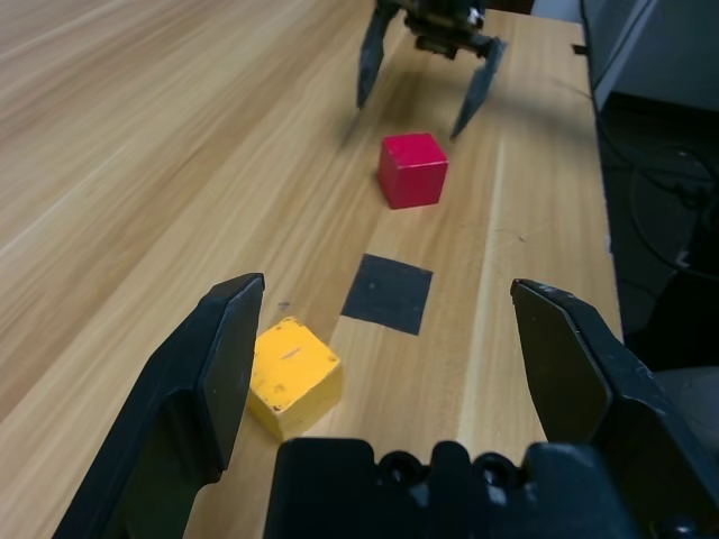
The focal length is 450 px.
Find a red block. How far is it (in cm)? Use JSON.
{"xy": [412, 162], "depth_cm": 31.2}
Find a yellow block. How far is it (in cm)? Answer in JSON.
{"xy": [296, 386], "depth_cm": 19.6}
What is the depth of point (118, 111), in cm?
40.6
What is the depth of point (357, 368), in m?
0.246
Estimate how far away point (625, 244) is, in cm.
143.5
